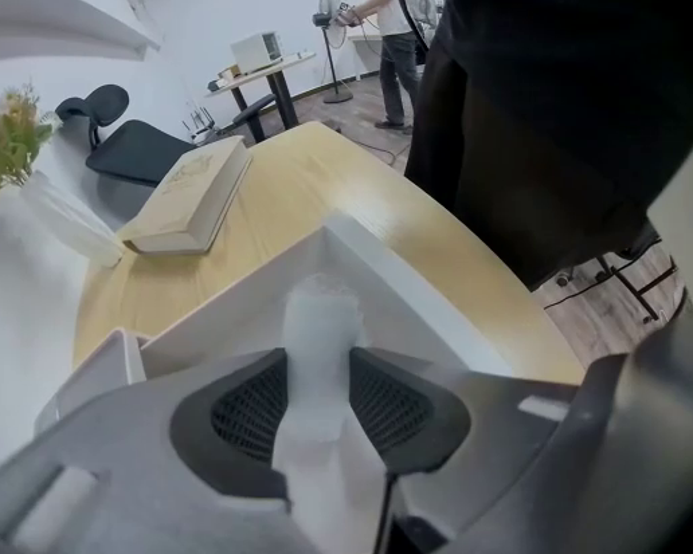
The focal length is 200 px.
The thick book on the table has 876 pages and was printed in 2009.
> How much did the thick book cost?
Can't tell from the photo.
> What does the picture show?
A gripper holds a whitish object over an open white box on a wooden table, with a thick book, flowers, a chair and people around it.
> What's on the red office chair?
The office chair is black, not red.
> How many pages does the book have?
876 pages.
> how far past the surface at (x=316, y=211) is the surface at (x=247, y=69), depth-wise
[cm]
approximately 65.7 centimeters
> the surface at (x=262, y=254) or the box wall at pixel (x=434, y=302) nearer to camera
the box wall at pixel (x=434, y=302)
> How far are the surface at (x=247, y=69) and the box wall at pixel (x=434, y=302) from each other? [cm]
approximately 185.5 centimeters
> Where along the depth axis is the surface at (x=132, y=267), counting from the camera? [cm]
approximately 22.9 centimeters
